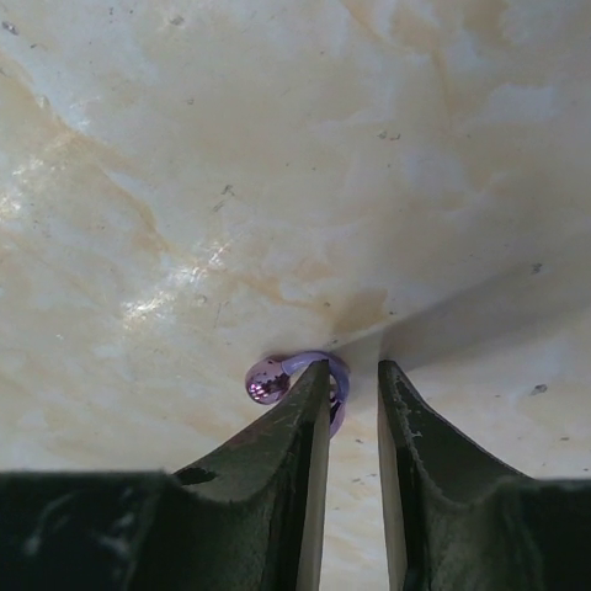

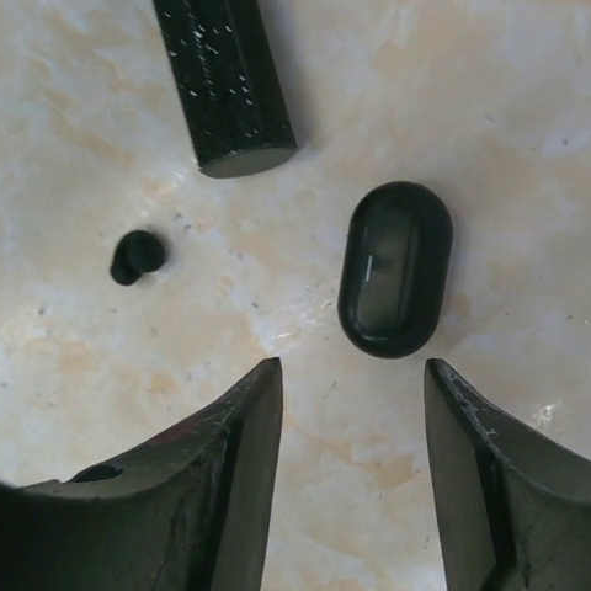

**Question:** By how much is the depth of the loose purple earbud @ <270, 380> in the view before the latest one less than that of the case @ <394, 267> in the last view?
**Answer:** 38 millimetres

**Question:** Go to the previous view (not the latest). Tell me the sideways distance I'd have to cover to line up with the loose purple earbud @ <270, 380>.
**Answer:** left by 25 millimetres

